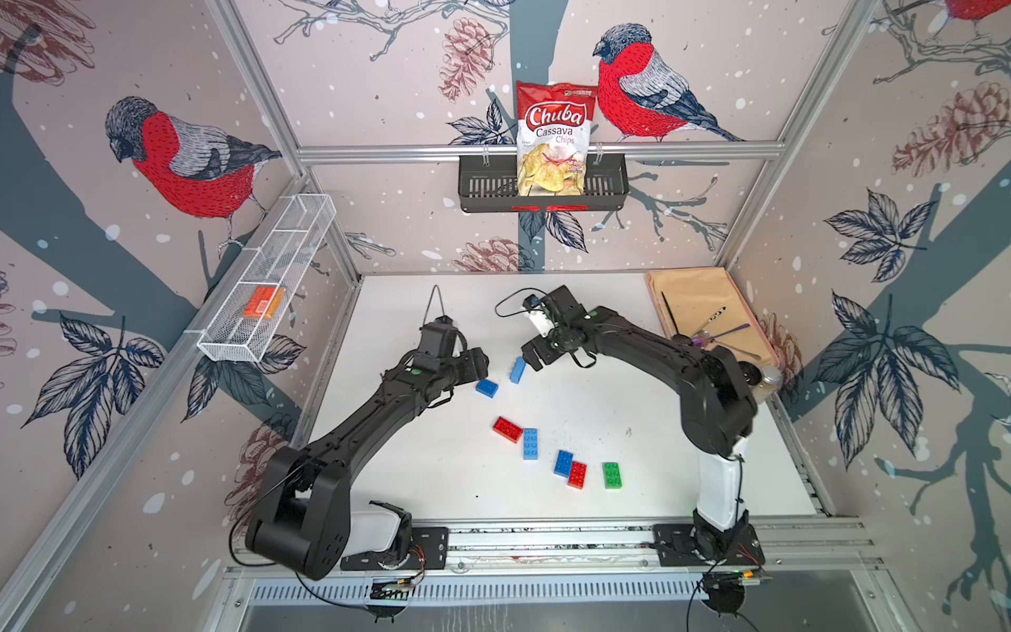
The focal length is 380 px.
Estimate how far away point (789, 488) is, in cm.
82.5
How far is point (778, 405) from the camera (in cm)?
99.0
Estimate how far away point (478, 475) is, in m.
0.85
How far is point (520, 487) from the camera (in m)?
0.82
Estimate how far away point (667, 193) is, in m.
1.10
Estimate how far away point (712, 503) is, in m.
0.62
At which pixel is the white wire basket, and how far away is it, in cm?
(230, 330), 70.2 cm
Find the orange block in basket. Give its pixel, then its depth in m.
(263, 303), 0.727 m
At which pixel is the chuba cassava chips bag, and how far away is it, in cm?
(555, 119), 86.2 cm
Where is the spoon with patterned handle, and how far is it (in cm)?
(716, 314), 110.6 cm
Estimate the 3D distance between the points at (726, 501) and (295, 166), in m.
1.15
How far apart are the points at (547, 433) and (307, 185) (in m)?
0.86
